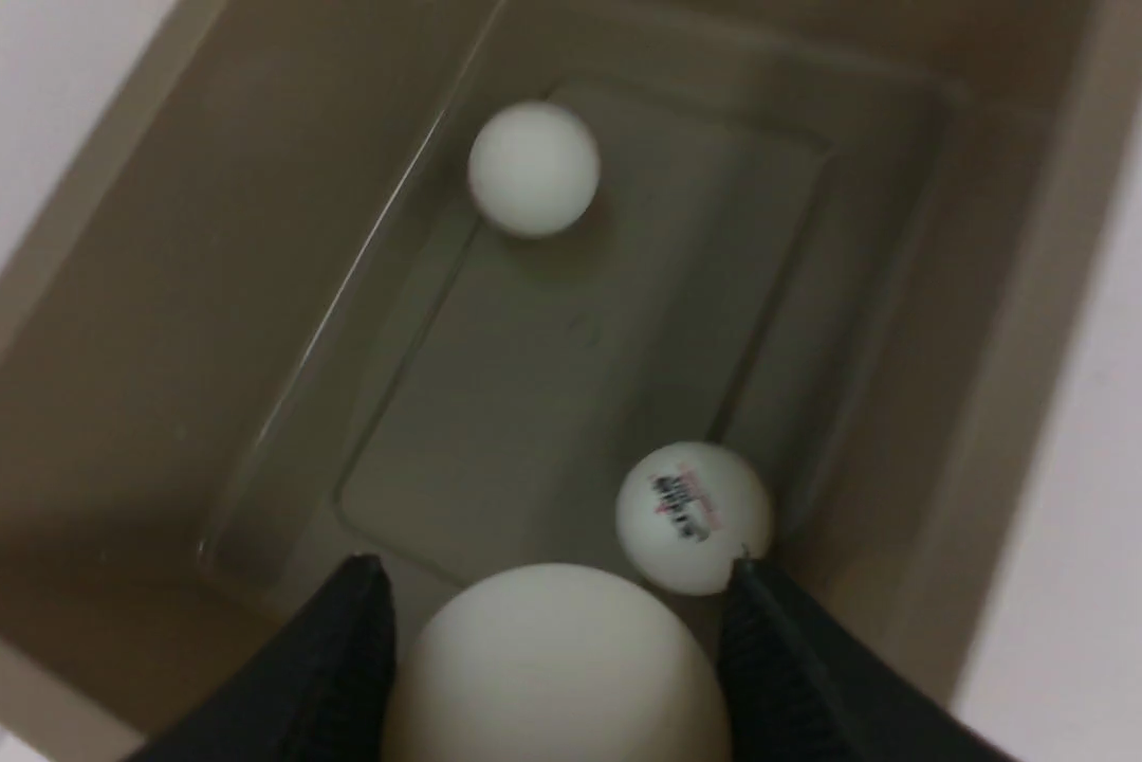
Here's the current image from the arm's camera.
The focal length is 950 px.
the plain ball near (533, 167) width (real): 1.6 inches
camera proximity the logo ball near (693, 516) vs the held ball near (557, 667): the held ball
